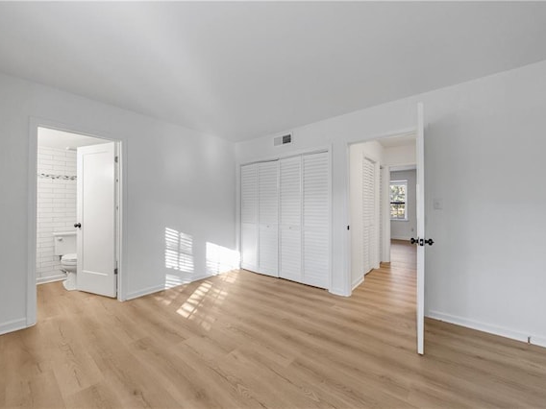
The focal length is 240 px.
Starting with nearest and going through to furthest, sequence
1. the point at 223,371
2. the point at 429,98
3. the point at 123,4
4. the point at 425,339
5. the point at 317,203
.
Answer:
the point at 123,4 → the point at 223,371 → the point at 425,339 → the point at 429,98 → the point at 317,203

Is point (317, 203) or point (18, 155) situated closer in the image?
point (18, 155)

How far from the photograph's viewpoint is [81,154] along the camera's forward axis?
133 inches

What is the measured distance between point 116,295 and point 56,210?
7.51 feet

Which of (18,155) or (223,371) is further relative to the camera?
(18,155)

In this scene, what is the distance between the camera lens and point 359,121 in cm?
318

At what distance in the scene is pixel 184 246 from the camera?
3.74 meters

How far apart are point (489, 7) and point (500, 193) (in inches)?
62.6

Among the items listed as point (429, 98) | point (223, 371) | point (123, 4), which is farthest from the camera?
point (429, 98)

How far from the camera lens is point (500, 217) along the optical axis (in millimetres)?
2365

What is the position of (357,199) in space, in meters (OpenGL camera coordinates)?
(1.29, 0.08, -3.79)

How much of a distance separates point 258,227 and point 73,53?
3234 millimetres

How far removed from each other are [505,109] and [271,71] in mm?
2223

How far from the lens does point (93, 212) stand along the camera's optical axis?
3.27m

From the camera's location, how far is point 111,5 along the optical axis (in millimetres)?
1477

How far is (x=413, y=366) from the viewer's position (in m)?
1.86

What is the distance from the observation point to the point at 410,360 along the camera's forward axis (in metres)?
1.93

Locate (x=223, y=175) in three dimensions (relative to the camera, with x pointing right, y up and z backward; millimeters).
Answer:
(-923, 543, -4467)

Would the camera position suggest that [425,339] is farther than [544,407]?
Yes

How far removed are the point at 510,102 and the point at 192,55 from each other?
9.53ft

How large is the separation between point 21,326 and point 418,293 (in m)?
3.72

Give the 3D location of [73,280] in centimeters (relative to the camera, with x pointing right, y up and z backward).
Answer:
(-305, -117, -362)

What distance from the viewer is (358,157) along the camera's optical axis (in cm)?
388
